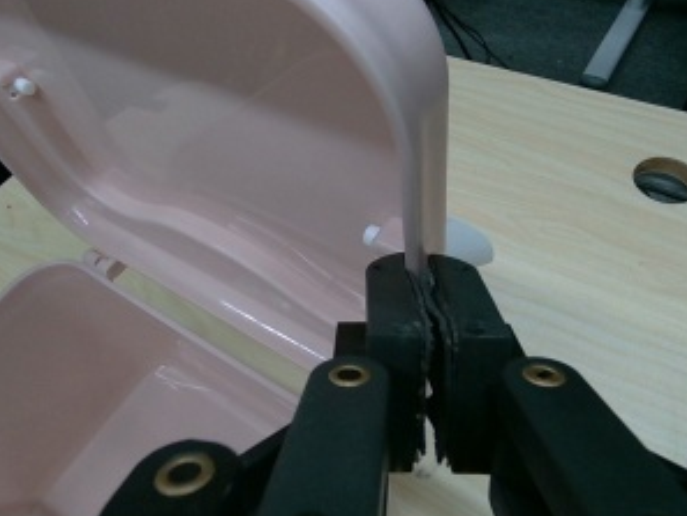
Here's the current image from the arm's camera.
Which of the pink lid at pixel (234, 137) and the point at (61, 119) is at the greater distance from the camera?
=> The point at (61, 119)
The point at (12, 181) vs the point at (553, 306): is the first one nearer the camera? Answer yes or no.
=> No
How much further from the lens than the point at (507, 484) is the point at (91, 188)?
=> Roughly 0.186 m
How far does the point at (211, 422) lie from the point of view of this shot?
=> Roughly 0.330 m
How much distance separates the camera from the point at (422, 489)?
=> Roughly 0.287 m
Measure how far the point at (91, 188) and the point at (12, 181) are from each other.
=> Roughly 0.324 m
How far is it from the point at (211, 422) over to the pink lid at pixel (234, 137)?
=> Roughly 0.212 m
